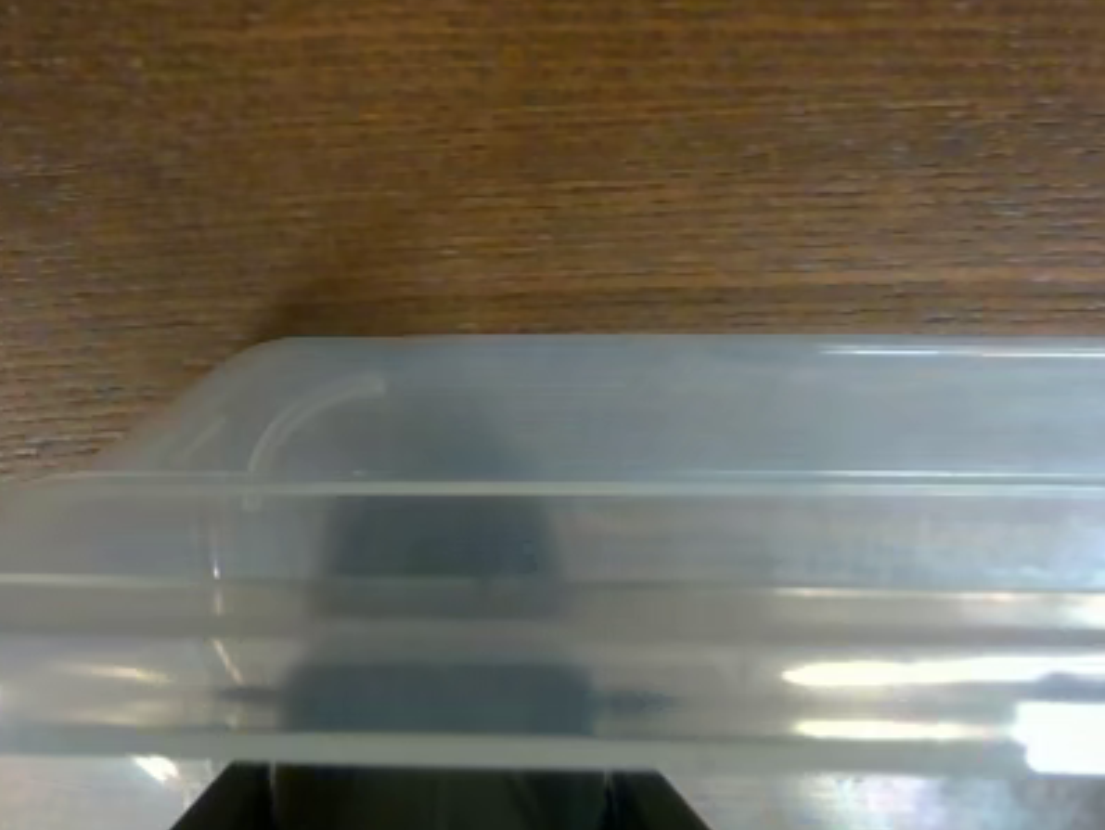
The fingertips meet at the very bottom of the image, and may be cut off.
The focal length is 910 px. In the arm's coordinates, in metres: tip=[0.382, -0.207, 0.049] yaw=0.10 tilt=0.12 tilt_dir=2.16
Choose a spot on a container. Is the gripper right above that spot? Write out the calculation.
Container: pixel (889, 580)
Where the gripper would land: (464, 575)
Gap right in the picture ≈ 0.066 m
Gap up in the picture ≈ 0.001 m
Picture right, in the arm's axes = (cos(yaw), sin(yaw)) = (cos(0.10), sin(0.10)) = (0.995, 0.100)
Picture up, in the arm's axes = (-sin(yaw), cos(yaw)) = (-0.100, 0.995)
Move = gap right × picture right + gap up × picture up = 0.066 × (0.995, 0.100) + 0.001 × (-0.100, 0.995) = (0.066, 0.008) m
New position = tip + move = (0.382, -0.207) + (0.066, 0.008) = (0.448, -0.199) m
Distance to move = √(0.066² + 0.008²) = 0.066 m
Lined up (within 0.02 m)? 0.066 ≥ 0.02, so no
